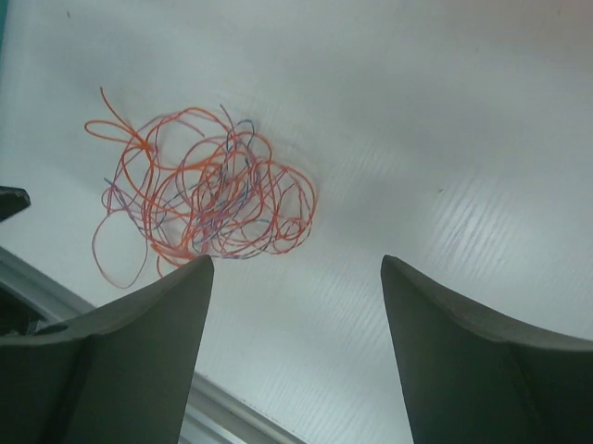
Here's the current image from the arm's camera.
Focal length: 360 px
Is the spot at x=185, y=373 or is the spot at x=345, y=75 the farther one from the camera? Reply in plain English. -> From the camera's viewpoint, the farther of the spot at x=185, y=373 and the spot at x=345, y=75 is the spot at x=345, y=75.
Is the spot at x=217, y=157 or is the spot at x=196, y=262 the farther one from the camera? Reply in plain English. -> From the camera's viewpoint, the farther of the spot at x=217, y=157 and the spot at x=196, y=262 is the spot at x=217, y=157.
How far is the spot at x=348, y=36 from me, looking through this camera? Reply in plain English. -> The depth of the spot at x=348, y=36 is 28.7 centimetres.
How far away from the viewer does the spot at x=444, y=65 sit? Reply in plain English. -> The spot at x=444, y=65 has a depth from the camera of 27.2 centimetres.
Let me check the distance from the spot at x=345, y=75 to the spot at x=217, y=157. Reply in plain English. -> The 3D distance between the spot at x=345, y=75 and the spot at x=217, y=157 comes to 13.3 centimetres.
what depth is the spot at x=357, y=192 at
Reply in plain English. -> The scene depth at the spot at x=357, y=192 is 29.9 centimetres.
